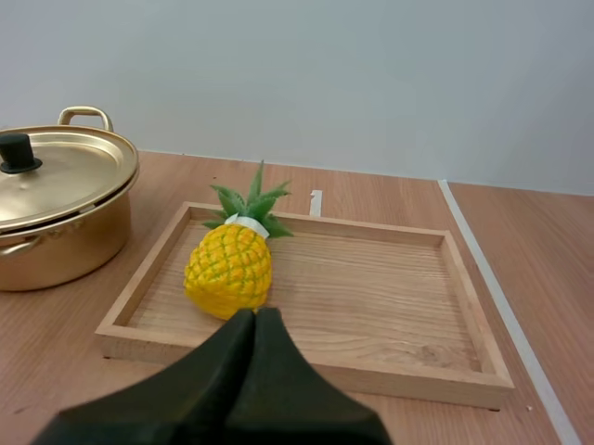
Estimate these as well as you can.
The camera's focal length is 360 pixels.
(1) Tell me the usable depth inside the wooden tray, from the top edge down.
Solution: 16mm.
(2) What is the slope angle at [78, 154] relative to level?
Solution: 9°.
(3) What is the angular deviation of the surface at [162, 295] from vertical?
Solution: 88°.
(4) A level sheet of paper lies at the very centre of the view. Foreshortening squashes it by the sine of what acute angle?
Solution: 35°.
